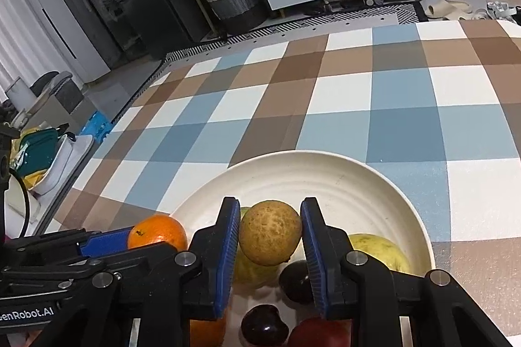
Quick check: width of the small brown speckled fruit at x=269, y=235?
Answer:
Approx. 2.5 cm.
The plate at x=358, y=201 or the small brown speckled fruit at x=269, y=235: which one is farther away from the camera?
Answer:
The plate.
